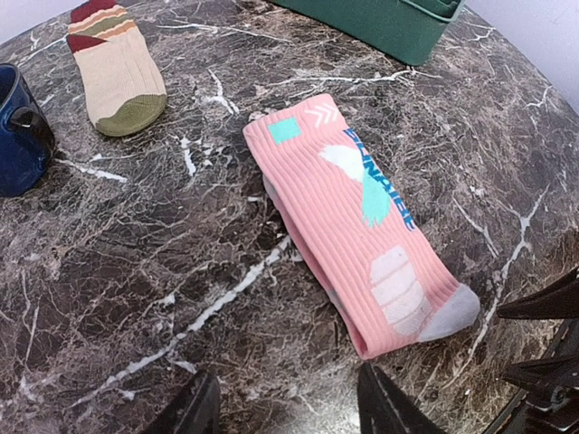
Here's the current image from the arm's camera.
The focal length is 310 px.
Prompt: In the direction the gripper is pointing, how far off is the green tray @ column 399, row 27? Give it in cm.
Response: Close to 29.0 centimeters.

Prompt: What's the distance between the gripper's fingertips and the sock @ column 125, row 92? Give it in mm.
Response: The gap is 282 millimeters.

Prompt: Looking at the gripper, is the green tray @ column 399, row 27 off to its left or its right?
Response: My answer: right.

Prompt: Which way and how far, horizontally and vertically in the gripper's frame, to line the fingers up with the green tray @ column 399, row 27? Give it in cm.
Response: Move the gripper 13.1 centimeters right and 16.5 centimeters up.

